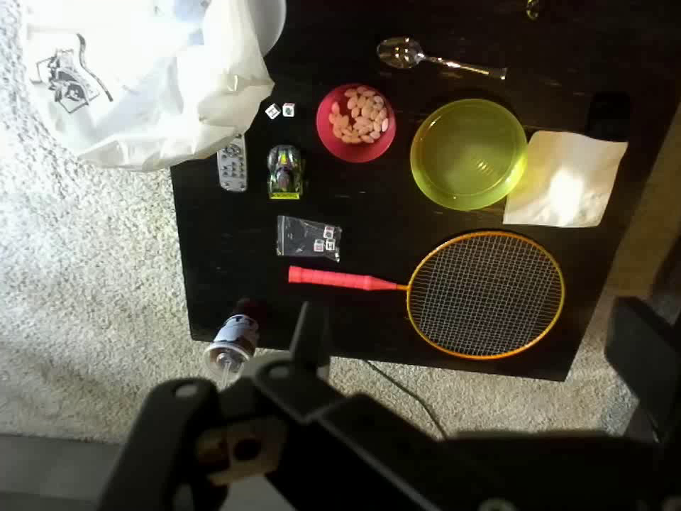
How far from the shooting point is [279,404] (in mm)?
106

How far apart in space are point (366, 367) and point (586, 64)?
1.139 metres

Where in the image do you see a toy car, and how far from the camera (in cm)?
(284,173), 85.8 cm

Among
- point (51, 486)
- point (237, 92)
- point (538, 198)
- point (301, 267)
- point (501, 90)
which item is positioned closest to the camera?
point (237, 92)

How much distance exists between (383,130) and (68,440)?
72.10 inches

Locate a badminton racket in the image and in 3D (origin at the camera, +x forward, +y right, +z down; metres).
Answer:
(486, 294), at (0.987, 0.283, 0.075)

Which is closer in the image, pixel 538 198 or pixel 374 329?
pixel 538 198

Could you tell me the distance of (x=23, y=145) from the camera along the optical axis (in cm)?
139.1

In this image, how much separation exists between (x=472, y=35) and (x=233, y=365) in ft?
2.202

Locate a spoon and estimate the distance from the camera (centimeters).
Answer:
(440,60), 77.2 centimeters

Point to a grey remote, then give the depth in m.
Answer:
[233, 167], 0.881 m

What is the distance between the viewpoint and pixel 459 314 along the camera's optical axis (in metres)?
1.019

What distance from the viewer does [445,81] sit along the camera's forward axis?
2.578ft

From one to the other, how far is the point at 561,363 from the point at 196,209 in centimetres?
78.7

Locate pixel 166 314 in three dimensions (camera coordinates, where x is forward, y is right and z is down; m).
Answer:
(1.648, -0.537, 0.184)

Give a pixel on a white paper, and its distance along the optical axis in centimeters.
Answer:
[567, 181], 84.5 centimeters

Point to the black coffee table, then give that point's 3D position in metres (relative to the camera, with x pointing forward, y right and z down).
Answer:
[369,206], at (0.910, 0.051, -0.085)

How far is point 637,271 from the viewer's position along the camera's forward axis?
1.368 meters

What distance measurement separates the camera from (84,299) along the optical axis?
164.6 centimetres

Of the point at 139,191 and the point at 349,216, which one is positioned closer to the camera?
the point at 349,216

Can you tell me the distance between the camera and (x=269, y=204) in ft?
3.050

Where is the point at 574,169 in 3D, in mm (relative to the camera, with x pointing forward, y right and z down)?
(830, 384, -141)

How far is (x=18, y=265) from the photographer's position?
5.264 feet
